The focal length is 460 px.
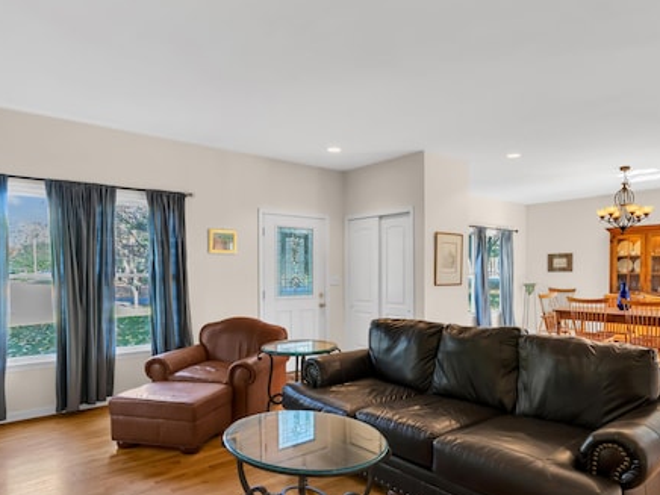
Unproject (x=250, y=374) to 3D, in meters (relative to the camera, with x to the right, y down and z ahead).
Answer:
(-0.62, 1.03, 3.76)

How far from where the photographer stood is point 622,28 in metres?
2.32

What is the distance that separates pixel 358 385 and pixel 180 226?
8.53 ft

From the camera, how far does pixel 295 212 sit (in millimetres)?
5713

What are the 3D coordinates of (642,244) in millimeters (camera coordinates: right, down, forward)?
(4996, -49, 6833)

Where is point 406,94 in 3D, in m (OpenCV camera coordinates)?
(0.58, -1.14, 3.41)

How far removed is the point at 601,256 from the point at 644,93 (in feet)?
16.8

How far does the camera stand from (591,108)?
3504 millimetres

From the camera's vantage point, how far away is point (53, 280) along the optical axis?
4270 mm

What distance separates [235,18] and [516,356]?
253 centimetres

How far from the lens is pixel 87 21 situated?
2.59 meters

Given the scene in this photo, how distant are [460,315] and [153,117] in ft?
12.5

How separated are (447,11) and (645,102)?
6.86 feet

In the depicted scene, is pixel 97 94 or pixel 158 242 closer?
pixel 97 94

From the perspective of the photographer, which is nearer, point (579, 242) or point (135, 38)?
point (135, 38)

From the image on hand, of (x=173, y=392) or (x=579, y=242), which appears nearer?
(x=173, y=392)

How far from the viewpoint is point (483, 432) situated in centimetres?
229

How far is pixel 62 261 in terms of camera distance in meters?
4.27

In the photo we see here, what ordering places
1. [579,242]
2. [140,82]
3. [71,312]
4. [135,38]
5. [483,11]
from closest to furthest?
[483,11], [135,38], [140,82], [71,312], [579,242]

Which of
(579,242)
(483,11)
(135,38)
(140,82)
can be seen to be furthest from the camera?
(579,242)

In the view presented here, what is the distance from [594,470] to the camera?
1.81m

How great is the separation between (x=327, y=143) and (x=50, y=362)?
3248mm

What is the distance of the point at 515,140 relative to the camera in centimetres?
445
